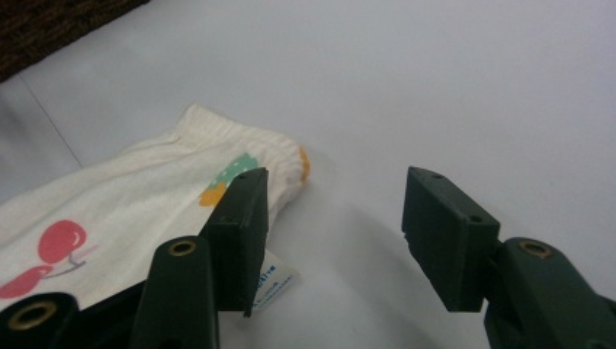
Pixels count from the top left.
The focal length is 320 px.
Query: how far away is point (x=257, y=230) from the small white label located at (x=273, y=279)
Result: 1.6 inches
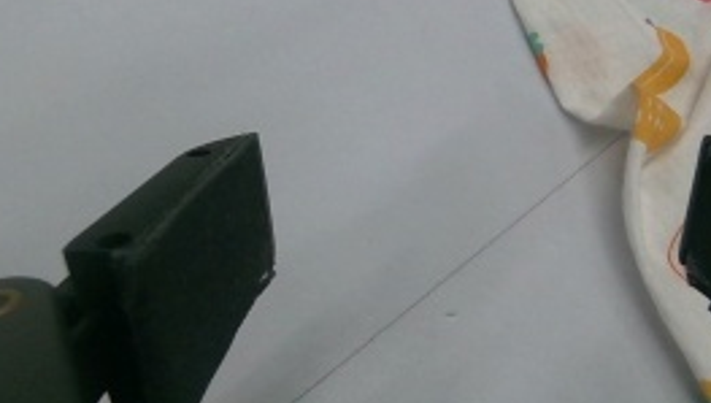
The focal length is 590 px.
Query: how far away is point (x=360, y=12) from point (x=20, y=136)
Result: 4.1 inches
